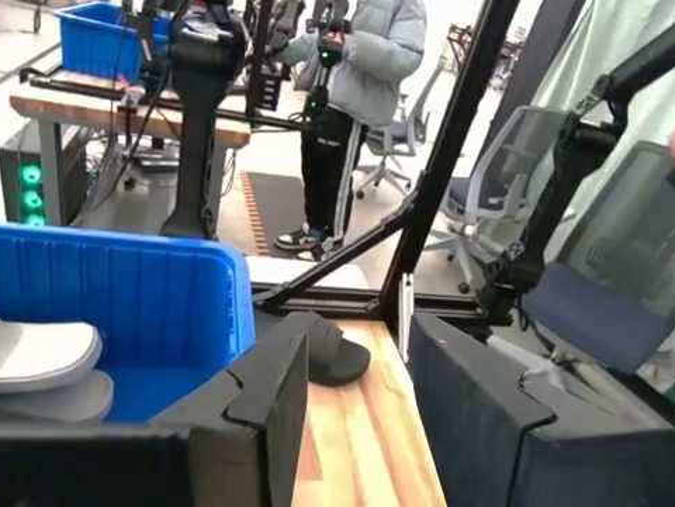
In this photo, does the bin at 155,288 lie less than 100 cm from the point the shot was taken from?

Yes.

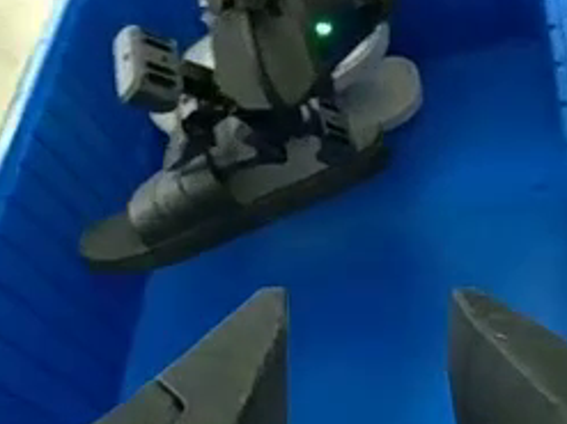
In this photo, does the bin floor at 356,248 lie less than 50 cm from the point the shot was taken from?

No.

